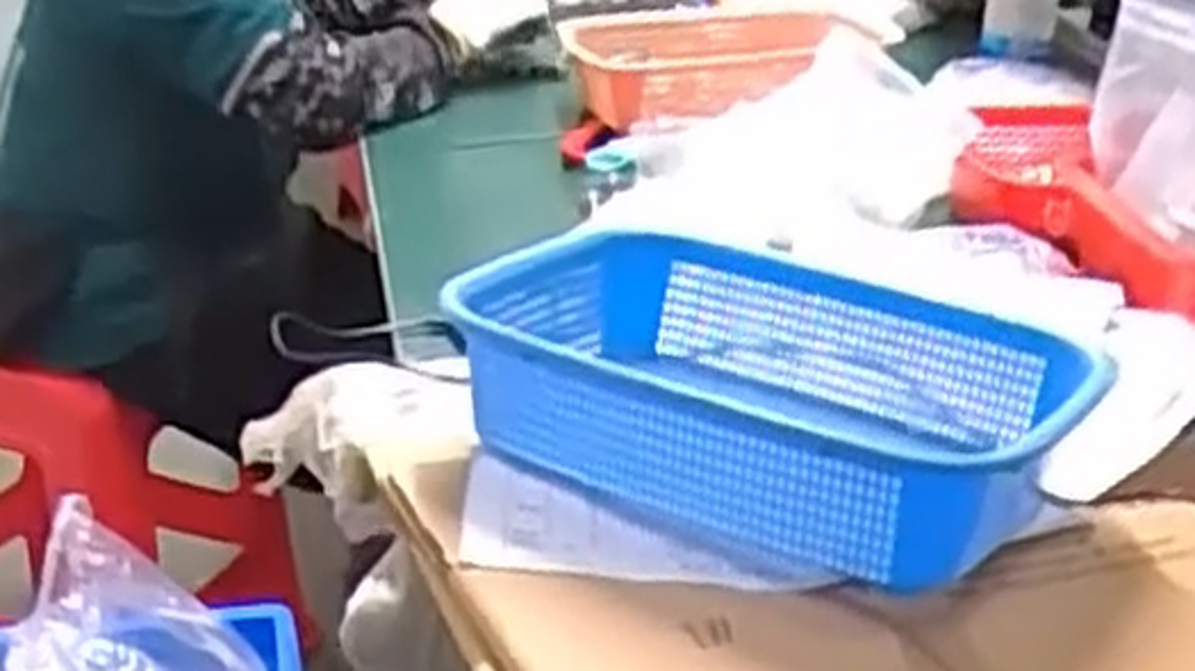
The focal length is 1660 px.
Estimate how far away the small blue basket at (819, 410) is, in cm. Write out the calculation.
Edges: (441, 308), (1040, 470)
Actual size ≈ 30.5 cm
Apparent size = sqrt((1040 - 441)^2 + (470 - 308)^2) = 621 px
Distance = focal length * actual size / apparent size = 1660 * 30.5 / 621 = 81.5 cm
